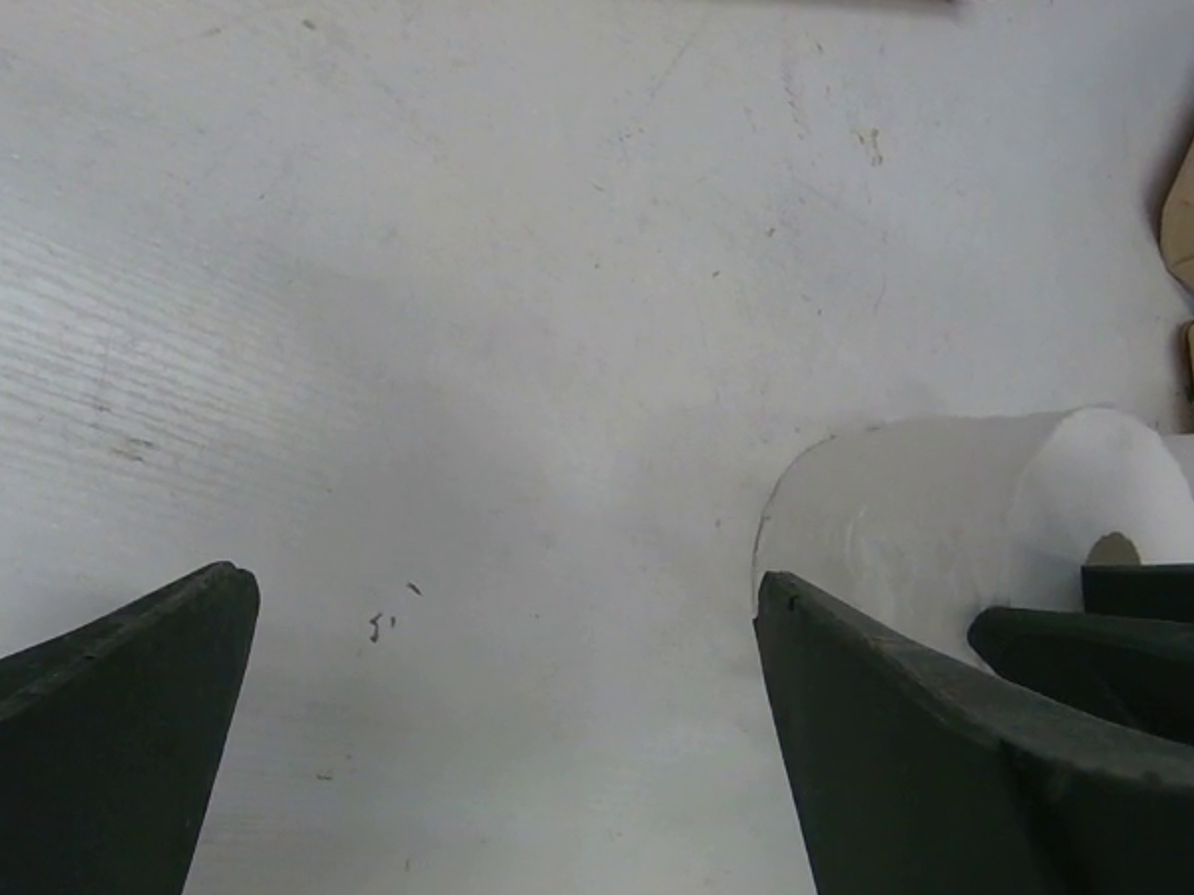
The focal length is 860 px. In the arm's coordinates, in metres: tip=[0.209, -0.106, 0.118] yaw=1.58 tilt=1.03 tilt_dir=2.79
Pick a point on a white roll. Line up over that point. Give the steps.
White roll: at (942, 518)
Where the gripper would land: (319, 561)
Offset right in the picture ≈ 0.166 m
Offset up in the picture ≈ 0.014 m
Picture right, in the arm's axes = (cos(yaw), sin(yaw)) = (cos(1.58), sin(1.58)) = (-0.009, 1.000)
Picture up, in the arm's axes = (-sin(yaw), cos(yaw)) = (-1.000, -0.009)
Move = offset right × picture right + offset up × picture up = 0.166 × (-0.009, 1.000) + 0.014 × (-1.000, -0.009) = (-0.015, 0.166) m
Target = tip + move = (0.209, -0.106) + (-0.015, 0.166) = (0.194, 0.060) m
Length of the move = √((-0.015)² + 0.166²) = 0.167 m
Lined up before the move (within 0.02 m)? 0.167 ≥ 0.02, so no
